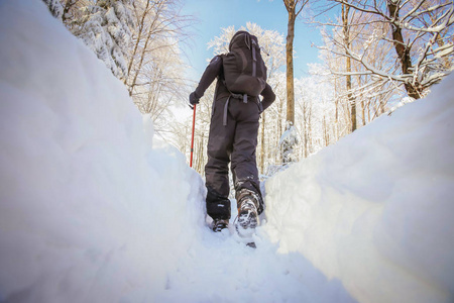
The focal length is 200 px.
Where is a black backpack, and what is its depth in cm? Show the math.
Pixel: (244, 66)
Endpoints: (241, 31), (248, 95)
Span in pixels = √((248 − 241)² + (95 − 31)²) = 64 px
Actual span ≈ 54.0 cm
Depth = focal length × actual span ÷ span in pixels = 200 × 54.0 ÷ 64 = 168.8 cm
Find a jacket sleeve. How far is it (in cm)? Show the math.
Pixel: (209, 76)
Endpoints: (197, 97), (220, 56)
Span in pixels = √((220 − 197)² + (97 − 56)²) = 47 px
Actual span ≈ 41.5 cm
Depth = focal length × actual span ÷ span in pixels = 200 × 41.5 ÷ 47 = 176.6 cm
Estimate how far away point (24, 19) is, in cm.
67.6
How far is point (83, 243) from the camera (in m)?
0.694
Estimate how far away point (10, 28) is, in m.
0.654
